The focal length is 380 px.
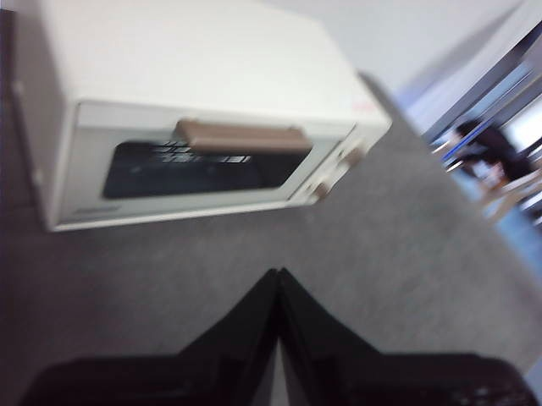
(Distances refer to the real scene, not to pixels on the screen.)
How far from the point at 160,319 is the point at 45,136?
0.680 ft

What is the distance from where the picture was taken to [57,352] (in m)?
0.34

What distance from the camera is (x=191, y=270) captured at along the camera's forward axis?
1.493 ft

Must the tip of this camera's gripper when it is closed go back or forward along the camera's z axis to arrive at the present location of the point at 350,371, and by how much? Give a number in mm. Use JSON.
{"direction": "back", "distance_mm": 79}

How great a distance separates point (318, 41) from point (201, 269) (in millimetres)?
326

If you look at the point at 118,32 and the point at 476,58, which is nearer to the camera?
the point at 118,32

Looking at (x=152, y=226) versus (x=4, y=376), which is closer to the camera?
(x=4, y=376)

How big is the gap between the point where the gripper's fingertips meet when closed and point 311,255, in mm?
438

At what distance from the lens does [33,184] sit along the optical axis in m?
0.42

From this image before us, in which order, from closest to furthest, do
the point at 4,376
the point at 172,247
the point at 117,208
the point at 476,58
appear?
the point at 4,376
the point at 117,208
the point at 172,247
the point at 476,58

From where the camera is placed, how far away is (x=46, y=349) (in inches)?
13.36

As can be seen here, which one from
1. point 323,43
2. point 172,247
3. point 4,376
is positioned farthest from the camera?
point 323,43

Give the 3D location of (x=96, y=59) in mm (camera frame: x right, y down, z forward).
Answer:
(-134, -107, 286)

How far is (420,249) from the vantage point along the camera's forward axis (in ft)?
2.32

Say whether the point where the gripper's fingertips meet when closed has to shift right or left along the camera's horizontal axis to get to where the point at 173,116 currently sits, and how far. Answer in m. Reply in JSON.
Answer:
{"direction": "left", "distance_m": 0.083}

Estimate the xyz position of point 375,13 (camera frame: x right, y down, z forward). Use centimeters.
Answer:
(22.6, -44.0, 89.1)

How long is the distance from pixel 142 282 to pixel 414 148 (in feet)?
2.45

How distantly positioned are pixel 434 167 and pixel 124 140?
0.81m

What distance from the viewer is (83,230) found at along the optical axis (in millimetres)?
419

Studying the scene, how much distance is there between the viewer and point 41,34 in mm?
301

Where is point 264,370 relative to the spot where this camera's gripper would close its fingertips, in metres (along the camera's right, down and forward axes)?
(-0.003, 0.016, -0.034)

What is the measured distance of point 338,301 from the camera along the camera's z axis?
1.764 feet

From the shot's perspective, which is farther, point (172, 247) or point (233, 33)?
point (172, 247)

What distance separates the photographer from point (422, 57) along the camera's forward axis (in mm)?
1156

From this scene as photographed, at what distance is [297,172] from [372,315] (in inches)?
9.44

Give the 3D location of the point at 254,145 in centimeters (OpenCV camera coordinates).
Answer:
(-2.1, -5.3, 34.4)

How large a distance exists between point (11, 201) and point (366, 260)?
480mm
